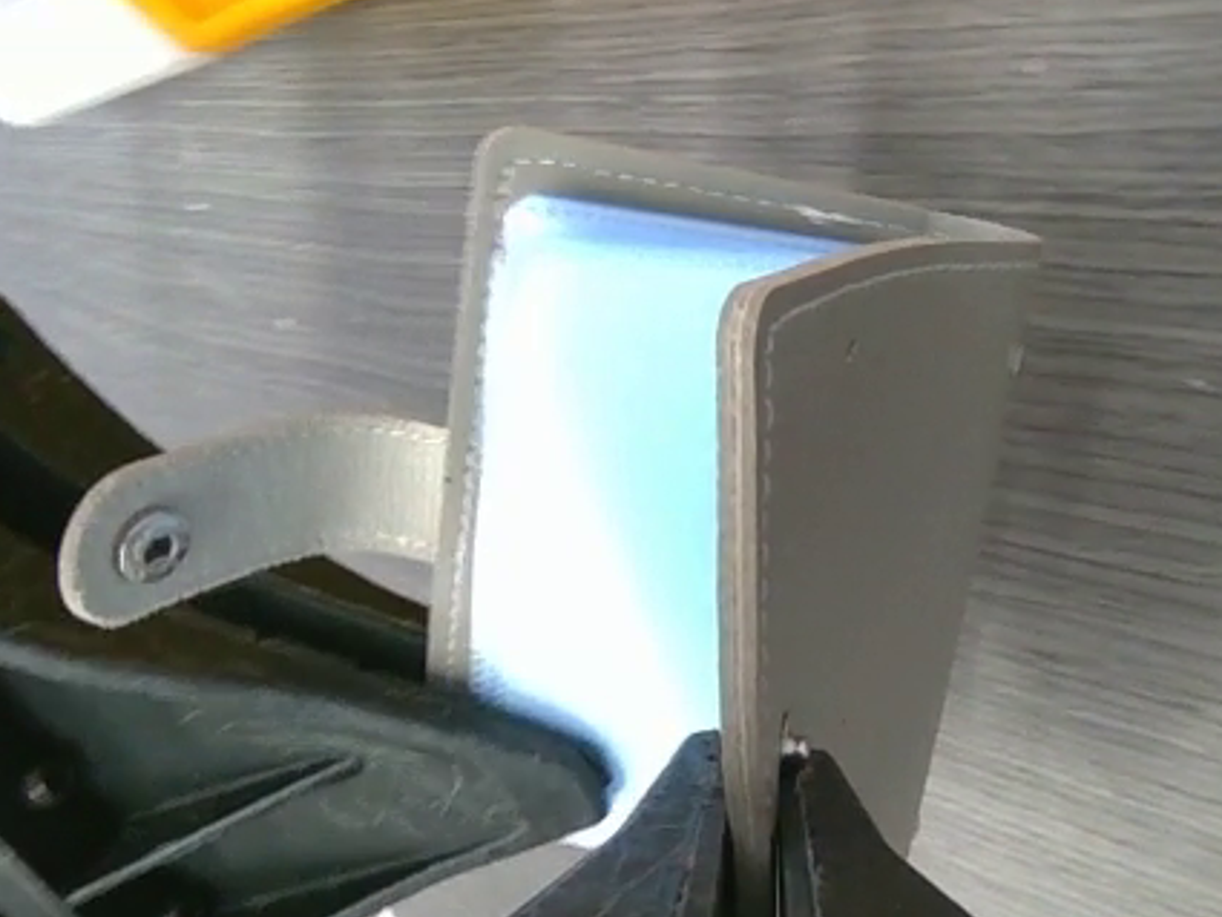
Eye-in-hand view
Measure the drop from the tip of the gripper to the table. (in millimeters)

80 millimeters

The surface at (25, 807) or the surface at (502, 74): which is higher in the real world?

the surface at (25, 807)

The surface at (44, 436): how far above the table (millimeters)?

116 millimeters

